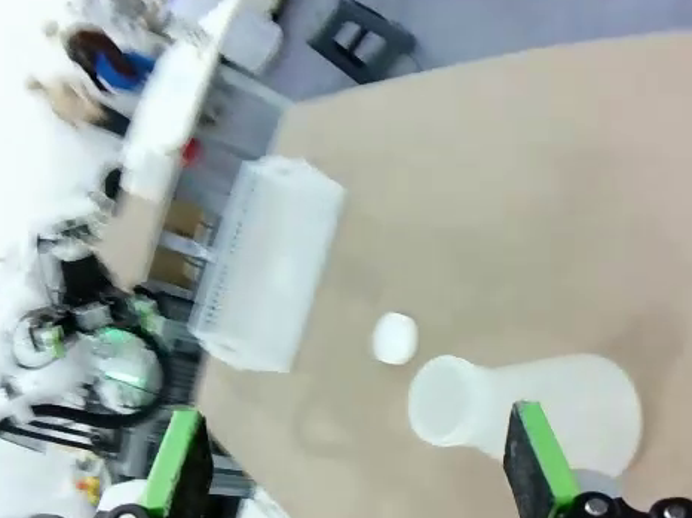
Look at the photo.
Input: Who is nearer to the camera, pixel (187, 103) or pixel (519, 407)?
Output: pixel (519, 407)
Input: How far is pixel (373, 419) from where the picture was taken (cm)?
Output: 55.7 cm
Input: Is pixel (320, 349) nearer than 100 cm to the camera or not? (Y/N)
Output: Y
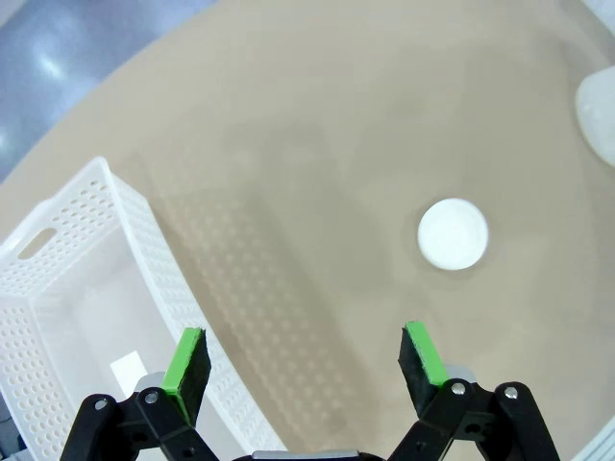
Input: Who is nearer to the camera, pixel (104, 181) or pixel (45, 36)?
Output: pixel (104, 181)
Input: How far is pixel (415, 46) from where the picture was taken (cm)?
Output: 28.0 cm
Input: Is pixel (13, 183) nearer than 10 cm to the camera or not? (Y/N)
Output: N
